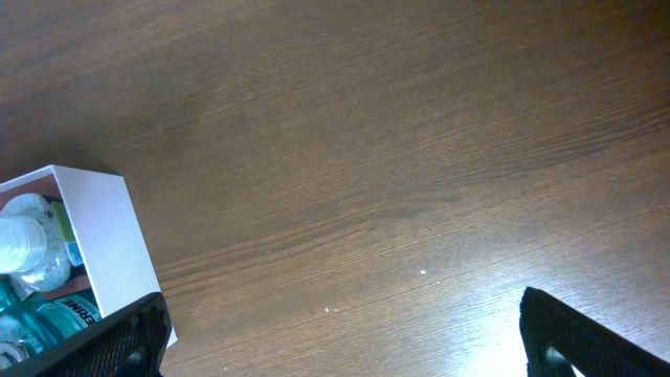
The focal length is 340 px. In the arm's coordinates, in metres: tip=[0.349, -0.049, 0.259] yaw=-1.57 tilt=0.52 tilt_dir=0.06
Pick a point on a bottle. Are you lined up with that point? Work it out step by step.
Bottle: at (38, 247)
Going straight down, the gripper lands at: (341, 244)
Gap right in the image ≈ -0.231 m
Gap up in the image ≈ 0.002 m
Image right, in the arm's axes = (cos(yaw), sin(yaw)) = (cos(-1.57), sin(-1.57)) = (0.001, -1.000)
Image up, in the arm's axes = (-sin(yaw), cos(yaw)) = (1.000, 0.001)
Move = gap right * image right + gap up * image up = -0.231 * (0.001, -1.000) + 0.002 * (1.000, 0.001) = (0.002, 0.231) m
New position = tip + move = (0.349, -0.049) + (0.002, 0.231) = (0.351, 0.182) m
Length of the move = sqrt(0.002^2 + 0.231^2) = 0.231 m
Lined up (within 0.02 m)? 0.231 >= 0.02, so no
